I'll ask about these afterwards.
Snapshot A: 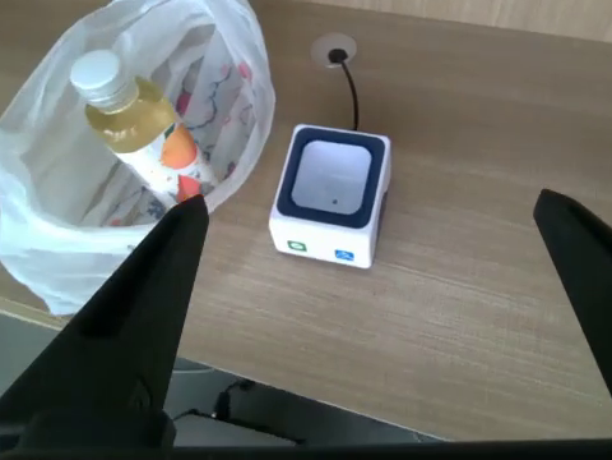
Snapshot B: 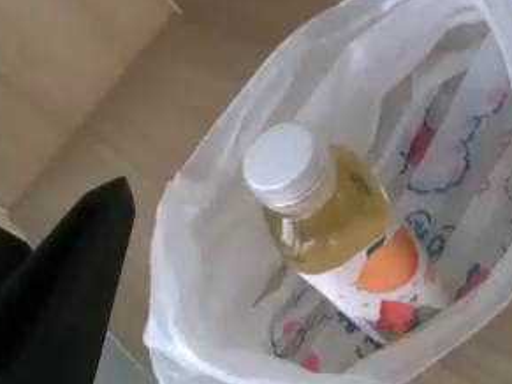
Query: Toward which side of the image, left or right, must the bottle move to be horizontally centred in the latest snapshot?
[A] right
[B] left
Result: [B] left
